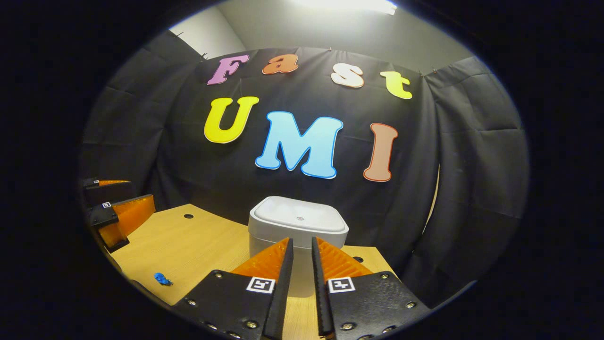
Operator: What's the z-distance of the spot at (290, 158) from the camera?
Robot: 18.5 inches.
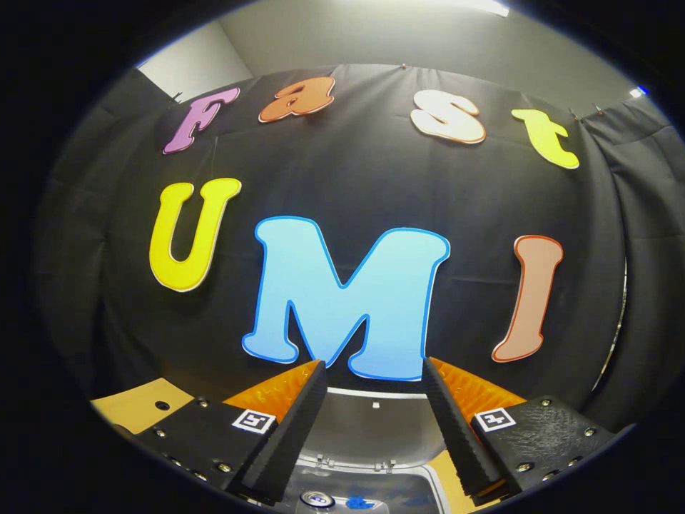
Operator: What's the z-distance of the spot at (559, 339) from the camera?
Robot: 12.0 inches.
